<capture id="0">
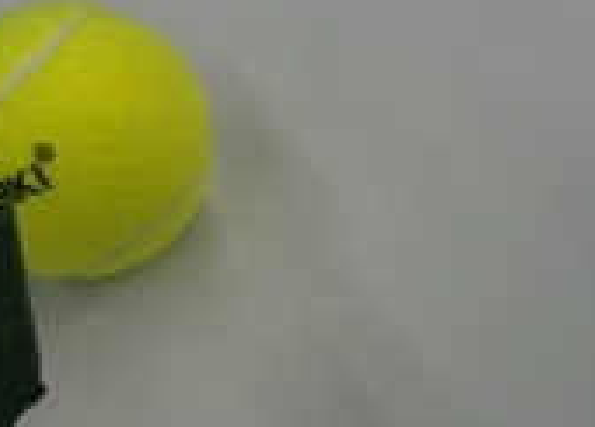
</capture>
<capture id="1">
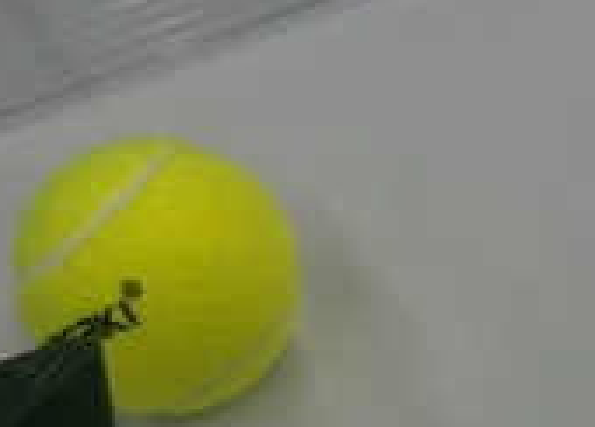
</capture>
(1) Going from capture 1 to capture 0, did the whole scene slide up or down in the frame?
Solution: up
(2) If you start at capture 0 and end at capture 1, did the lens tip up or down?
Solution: up
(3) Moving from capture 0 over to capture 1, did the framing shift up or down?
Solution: up
